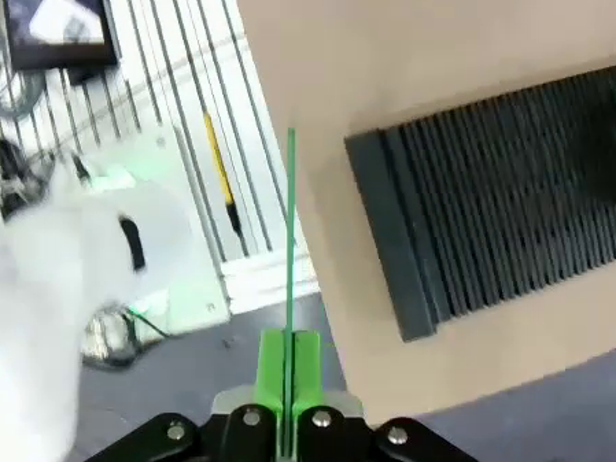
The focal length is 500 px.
Prompt: Camera-to-pixel (7,139) range?
[A] 59.4 cm [B] 159.4 cm [C] 36.3 cm [D] 97.3 cm
Response: A

Prompt: Camera-to-pixel (504,311) range?
[A] 77.0 cm [B] 44.2 cm [C] 25.4 cm
Response: B

Prompt: Camera-to-pixel (520,85) range?
[A] 42.2 cm [B] 11.6 cm [C] 80.5 cm [D] 22.1 cm
Response: A

Prompt: Camera-to-pixel (216,376) range?
[A] 96.5 cm [B] 140.0 cm
Response: B

Prompt: Camera-to-pixel (188,263) range?
[A] 90.0 cm [B] 139.5 cm [C] 58.1 cm [D] 37.5 cm
Response: C

Prompt: Camera-to-pixel (596,89) range?
[A] 39.7 cm [B] 21.5 cm
Response: A

Prompt: Pixel (428,381) is how far from the camera?
[A] 78.6 cm [B] 45.5 cm [C] 135.7 cm [D] 26.3 cm
Response: B

